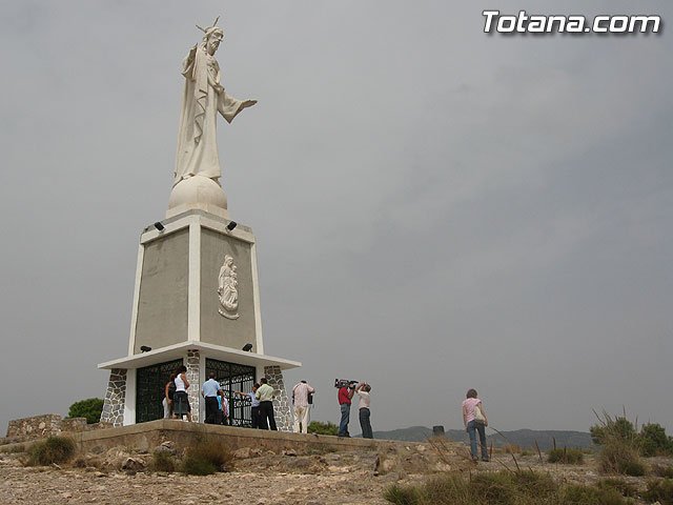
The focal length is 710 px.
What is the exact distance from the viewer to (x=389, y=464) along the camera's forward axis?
399 inches

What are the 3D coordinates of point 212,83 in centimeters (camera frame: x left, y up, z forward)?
(390, 533, 2247)

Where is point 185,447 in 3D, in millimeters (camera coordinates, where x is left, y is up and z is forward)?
(2538, -3280, 11969)

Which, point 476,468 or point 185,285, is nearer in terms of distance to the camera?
point 476,468

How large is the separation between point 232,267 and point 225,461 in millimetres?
9615

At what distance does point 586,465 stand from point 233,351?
32.6 feet

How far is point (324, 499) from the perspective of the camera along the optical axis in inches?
329

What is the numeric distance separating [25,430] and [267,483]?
11168 millimetres

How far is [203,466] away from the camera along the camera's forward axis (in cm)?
1055

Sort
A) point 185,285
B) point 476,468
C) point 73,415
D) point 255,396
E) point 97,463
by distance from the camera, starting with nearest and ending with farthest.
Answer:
point 476,468 < point 97,463 < point 255,396 < point 185,285 < point 73,415

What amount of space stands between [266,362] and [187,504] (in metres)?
11.8

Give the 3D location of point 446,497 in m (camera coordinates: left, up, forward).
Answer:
(-1.19, -2.64, 7.70)

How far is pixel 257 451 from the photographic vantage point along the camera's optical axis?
12.5 m

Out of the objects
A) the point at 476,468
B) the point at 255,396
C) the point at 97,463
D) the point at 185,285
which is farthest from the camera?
the point at 185,285

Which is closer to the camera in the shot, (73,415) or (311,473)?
(311,473)

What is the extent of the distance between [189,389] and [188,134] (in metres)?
8.59

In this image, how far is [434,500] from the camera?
7.68 metres

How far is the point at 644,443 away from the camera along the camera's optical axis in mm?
11359

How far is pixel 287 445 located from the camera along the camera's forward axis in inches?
537

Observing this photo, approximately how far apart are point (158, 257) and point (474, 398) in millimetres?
11587

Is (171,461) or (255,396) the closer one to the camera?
(171,461)

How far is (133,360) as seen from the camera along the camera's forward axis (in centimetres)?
1902

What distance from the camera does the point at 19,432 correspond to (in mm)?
18422
